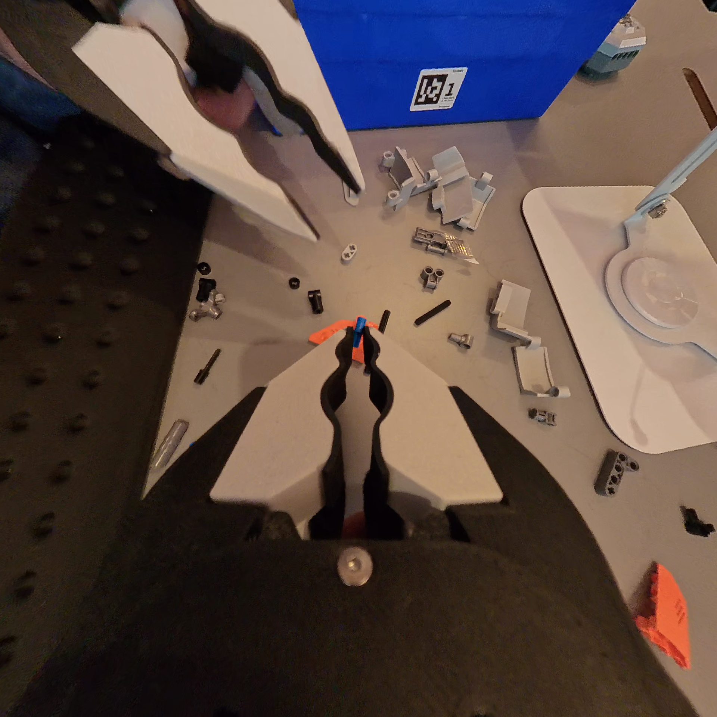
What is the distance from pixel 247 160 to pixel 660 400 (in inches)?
11.67

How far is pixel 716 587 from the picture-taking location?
7.09 inches

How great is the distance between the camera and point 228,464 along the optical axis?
0.070 m

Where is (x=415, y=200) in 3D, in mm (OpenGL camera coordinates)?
(47, 129, -245)

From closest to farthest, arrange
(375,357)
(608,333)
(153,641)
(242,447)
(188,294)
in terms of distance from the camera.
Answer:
(153,641) → (242,447) → (375,357) → (188,294) → (608,333)

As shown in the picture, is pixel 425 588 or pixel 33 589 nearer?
pixel 425 588

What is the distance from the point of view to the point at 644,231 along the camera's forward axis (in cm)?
25.9

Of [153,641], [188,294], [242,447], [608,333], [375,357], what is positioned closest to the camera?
[153,641]

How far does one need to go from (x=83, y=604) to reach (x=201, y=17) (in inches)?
9.41

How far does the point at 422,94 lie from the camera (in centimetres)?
24.4

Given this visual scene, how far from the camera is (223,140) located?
0.122 metres

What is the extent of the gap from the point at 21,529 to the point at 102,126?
24.2cm

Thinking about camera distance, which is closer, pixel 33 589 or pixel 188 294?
pixel 33 589

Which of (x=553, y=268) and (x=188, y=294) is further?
(x=553, y=268)

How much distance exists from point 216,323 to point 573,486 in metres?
0.246

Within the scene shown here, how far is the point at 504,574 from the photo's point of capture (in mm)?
49

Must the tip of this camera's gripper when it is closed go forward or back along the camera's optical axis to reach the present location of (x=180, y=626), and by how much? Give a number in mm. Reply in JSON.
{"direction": "back", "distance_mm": 110}

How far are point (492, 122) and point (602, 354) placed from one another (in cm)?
24.0

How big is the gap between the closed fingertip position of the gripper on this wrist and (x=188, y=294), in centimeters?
11.7

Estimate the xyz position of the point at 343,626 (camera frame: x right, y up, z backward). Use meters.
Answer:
(-0.002, -0.038, -0.043)

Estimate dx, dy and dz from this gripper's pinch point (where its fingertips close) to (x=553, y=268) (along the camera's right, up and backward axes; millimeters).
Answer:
(154, 56, -86)

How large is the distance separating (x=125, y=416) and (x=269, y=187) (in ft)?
0.431

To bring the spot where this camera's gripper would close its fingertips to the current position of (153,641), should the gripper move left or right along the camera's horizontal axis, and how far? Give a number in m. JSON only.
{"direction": "left", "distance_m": 0.029}

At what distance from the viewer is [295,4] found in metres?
0.171

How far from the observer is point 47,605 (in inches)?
4.81

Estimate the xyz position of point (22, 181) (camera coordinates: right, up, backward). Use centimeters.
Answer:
(-22.0, 11.6, -19.7)

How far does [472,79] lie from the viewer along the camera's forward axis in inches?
9.54
